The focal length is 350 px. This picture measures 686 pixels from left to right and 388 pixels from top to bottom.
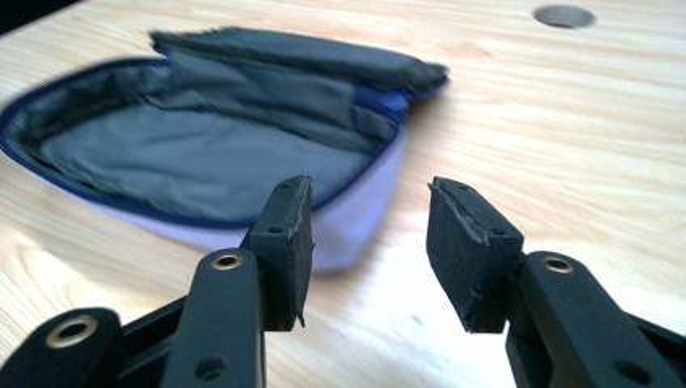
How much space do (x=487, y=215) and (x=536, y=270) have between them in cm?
1.7

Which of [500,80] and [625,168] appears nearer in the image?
[625,168]

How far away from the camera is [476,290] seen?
0.251ft

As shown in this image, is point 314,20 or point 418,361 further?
point 314,20

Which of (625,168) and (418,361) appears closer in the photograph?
(418,361)

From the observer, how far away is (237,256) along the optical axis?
73 millimetres

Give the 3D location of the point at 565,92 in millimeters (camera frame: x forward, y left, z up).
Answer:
(241, -154, 70)

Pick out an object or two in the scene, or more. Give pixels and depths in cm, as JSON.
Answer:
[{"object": "pouch", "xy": [201, 152], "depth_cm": 21.7}]

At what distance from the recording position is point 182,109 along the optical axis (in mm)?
252

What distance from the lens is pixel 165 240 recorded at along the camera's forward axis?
0.185 metres

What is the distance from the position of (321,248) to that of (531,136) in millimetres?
154

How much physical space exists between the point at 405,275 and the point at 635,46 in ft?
0.899

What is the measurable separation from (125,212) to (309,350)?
94 millimetres

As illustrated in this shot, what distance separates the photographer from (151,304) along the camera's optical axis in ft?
0.530

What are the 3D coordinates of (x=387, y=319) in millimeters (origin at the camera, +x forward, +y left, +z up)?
(149, -19, -53)

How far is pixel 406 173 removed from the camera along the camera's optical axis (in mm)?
203

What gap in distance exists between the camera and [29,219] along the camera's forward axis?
20.3 cm

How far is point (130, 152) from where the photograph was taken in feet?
0.719
